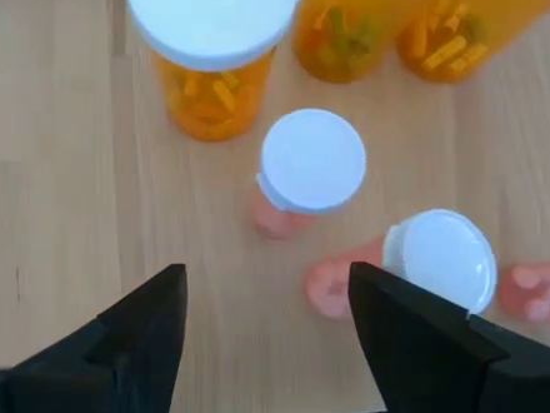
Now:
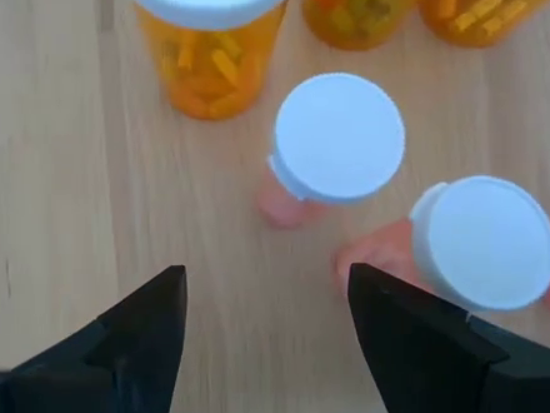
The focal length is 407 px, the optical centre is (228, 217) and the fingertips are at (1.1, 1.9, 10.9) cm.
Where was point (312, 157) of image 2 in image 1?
[291, 176]
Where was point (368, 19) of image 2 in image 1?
[350, 57]
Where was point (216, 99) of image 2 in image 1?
[216, 123]
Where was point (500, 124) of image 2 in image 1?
[466, 152]
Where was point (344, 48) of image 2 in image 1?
[329, 80]
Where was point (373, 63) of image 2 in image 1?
[354, 94]
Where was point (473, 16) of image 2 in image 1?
[440, 57]
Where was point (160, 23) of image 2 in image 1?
[171, 64]
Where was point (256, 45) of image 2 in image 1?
[251, 79]
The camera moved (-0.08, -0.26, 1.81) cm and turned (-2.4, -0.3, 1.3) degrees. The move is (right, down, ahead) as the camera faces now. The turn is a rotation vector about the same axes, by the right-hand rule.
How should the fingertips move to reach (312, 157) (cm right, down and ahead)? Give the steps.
Same point in image 1: (291, 176)
Lens distortion: small
Without the rotation = (291, 176) rotated by (2.4, 0.3, -1.3) degrees = (292, 157)
Shift in x = 292 - 312 = -20 px
Pixels from centre = 292 - 228 = 64 px
Depth = (focal length * move right - pixels from centre * move ahead) / shift = (407 * (-0.08) - 64 * 1.81) / (-20) = (-32.56 - 115.84) / (-20) = -148.4 / (-20) = 7.4 cm
Right of the camera = (x - centre x) * depth / focal length = (312 - 228) * 7.4 / 407 = 1.5 cm
Down from the camera = (y - centre y) * depth / focal length = (157 - 217) * 7.4 / 407 = -1.1 cm
Offset = (right, down, depth) - fingertips = (1.5, -1.1, 7.4) - (1.1, 1.9, 10.9) = (0.4, -3.0, -3.5) cm
Would the fingertips close on that exact spot? no
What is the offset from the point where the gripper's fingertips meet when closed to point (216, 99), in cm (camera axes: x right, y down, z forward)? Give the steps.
Same point in image 1: (216, 123)
Lens distortion: small
Without the rotation = (216, 123) rotated by (2.4, 0.3, -1.3) degrees = (216, 105)
Shift in y = 105 - 99 = 6 px, too small to triangulate
Estimated depth: about 13.1 cm
Right of the camera = (x - centre x) * depth / focal length = (216 - 228) * 13.1 / 407 = -0.4 cm
Down from the camera = (y - centre y) * depth / focal length = (99 - 217) * 13.1 / 407 = -3.8 cm
Offset = (right, down, depth) - fingertips = (-0.4, -3.8, 13.1) - (1.1, 1.9, 10.9) = (-1.5, -5.7, 2.2) cm
Would the fingertips close on that exact spot? no
